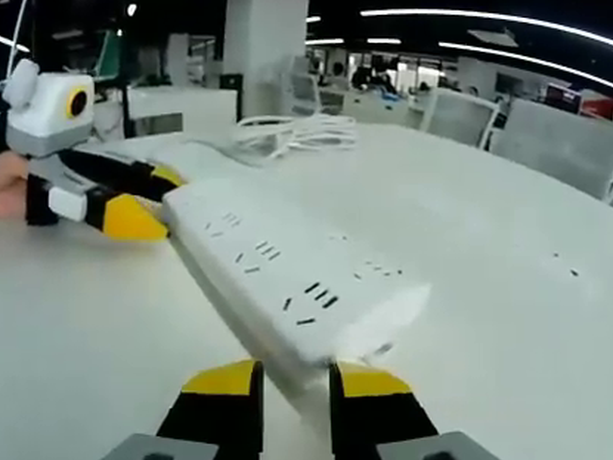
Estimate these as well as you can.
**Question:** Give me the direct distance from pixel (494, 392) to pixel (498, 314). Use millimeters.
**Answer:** About 70 mm, straight-line.

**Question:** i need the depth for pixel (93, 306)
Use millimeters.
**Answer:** Looks like 150 mm.

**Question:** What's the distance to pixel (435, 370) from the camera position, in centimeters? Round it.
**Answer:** 14 cm.

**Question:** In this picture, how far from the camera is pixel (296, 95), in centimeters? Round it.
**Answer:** Pixel (296, 95) sits about 334 cm away.

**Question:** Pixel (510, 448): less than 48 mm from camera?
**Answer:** no

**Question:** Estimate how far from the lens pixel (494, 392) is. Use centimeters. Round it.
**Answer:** Maybe 12 cm.

